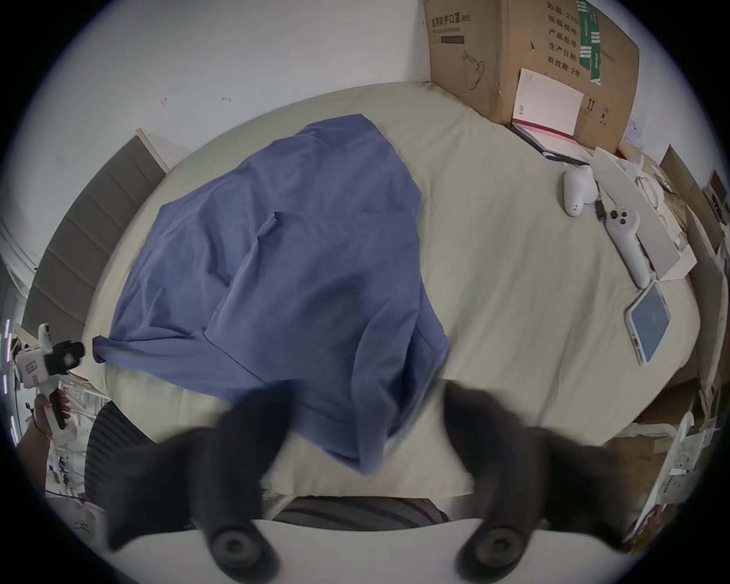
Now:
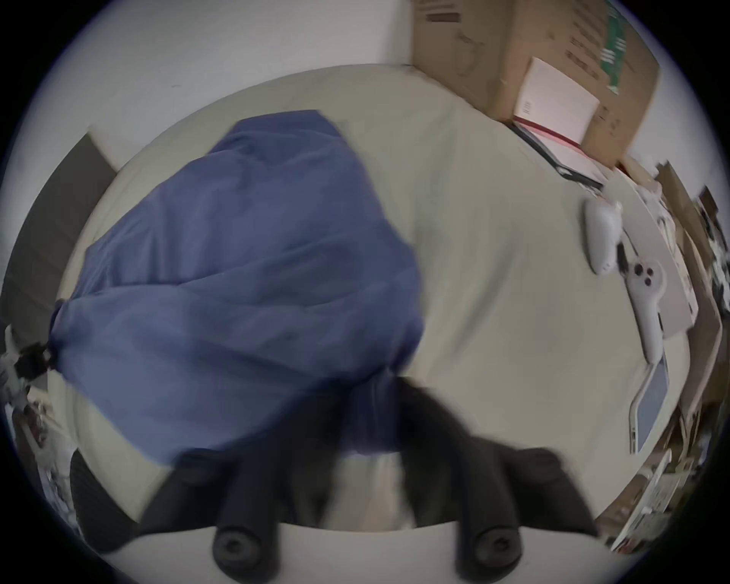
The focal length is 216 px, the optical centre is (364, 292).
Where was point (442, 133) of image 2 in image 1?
[450, 136]
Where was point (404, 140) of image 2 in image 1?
[424, 142]
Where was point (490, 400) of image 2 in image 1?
[484, 263]
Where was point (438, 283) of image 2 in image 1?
[445, 208]
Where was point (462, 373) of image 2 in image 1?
[463, 247]
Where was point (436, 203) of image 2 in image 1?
[444, 174]
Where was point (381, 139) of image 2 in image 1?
[409, 142]
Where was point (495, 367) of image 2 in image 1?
[484, 247]
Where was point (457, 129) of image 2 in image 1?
[462, 132]
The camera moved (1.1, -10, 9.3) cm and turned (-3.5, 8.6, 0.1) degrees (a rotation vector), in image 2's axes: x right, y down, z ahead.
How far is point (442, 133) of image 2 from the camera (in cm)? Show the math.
In image 1: (450, 136)
Lens distortion: too large to triangulate
Depth ≈ 20.9 cm
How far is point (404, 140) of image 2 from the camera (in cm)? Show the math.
In image 1: (424, 142)
Lens distortion: too large to triangulate
Depth ≈ 19.7 cm
